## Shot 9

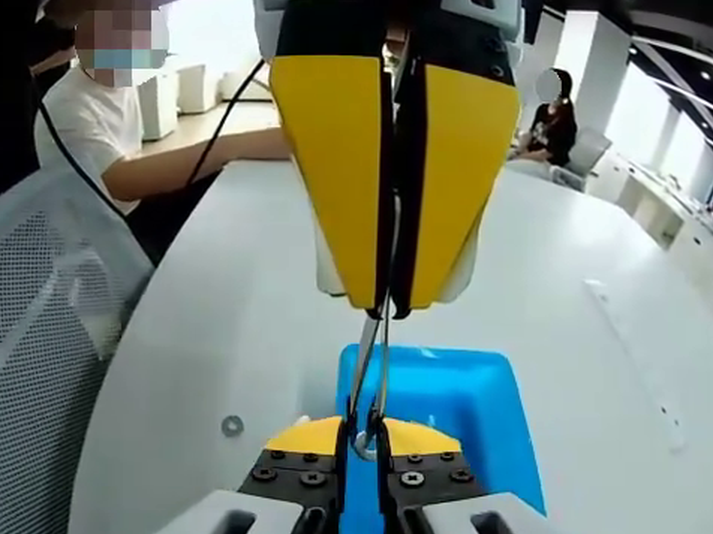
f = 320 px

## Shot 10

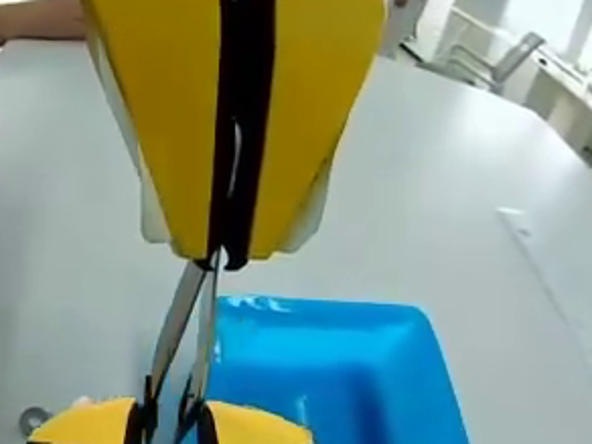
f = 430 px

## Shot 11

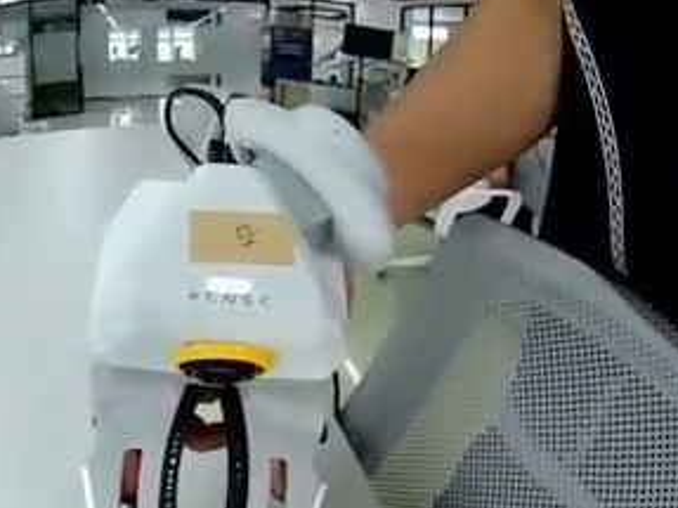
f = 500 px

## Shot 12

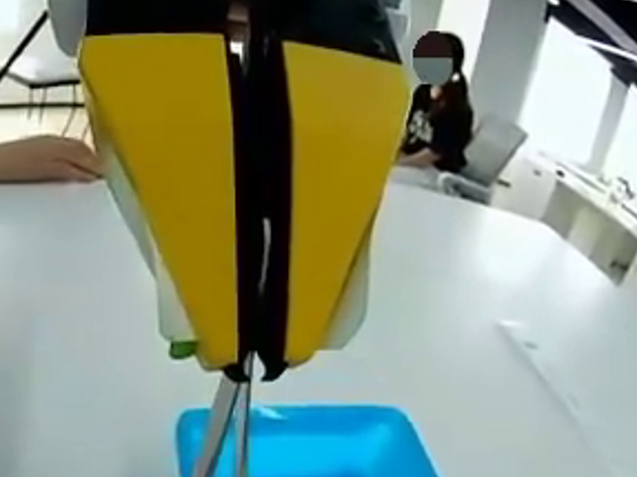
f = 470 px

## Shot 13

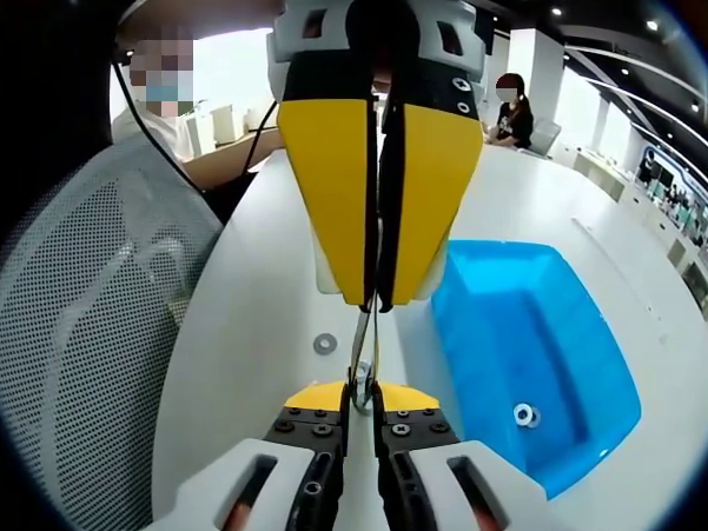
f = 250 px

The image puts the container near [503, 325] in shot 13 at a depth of 6.6in.
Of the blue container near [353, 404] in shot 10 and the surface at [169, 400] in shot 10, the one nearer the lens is the surface at [169, 400] in shot 10.
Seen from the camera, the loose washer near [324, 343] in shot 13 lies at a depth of 6.4in.
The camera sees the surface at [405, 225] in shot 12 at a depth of 27.2in.
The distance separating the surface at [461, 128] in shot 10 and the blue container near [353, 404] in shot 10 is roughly 21.1in.
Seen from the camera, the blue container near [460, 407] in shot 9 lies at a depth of 8.7in.
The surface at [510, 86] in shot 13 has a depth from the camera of 54.4in.
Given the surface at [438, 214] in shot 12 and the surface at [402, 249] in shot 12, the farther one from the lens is the surface at [438, 214] in shot 12.
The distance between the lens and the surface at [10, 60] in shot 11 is 175.9in.
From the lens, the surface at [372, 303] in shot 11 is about 83.1in away.
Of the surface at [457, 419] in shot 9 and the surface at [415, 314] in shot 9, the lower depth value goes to the surface at [457, 419] in shot 9.
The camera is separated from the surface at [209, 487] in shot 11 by 9.9in.
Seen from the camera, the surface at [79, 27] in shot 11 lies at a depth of 186.4in.
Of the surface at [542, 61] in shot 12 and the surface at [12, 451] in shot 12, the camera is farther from the surface at [542, 61] in shot 12.
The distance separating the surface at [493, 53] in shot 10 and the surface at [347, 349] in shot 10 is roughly 140.5in.
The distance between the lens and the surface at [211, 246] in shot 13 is 10.0in.
